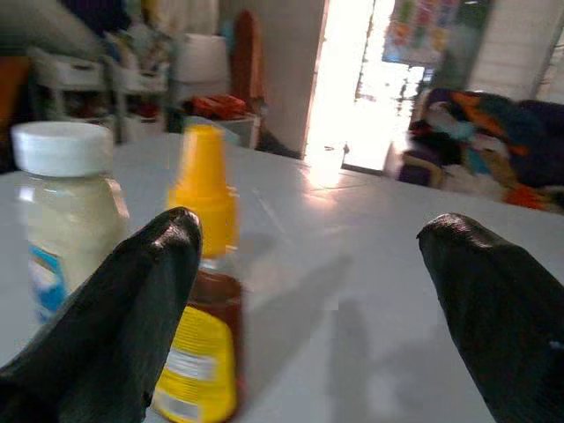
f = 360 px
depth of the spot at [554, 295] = 6.4 centimeters
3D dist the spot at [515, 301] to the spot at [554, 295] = 0.6 centimeters
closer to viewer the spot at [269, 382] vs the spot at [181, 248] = The spot at [181, 248]
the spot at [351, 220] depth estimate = 46.6 centimeters
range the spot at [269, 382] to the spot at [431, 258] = 16.7 centimeters
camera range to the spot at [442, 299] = 9.1 centimeters
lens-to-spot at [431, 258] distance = 9.7 centimeters
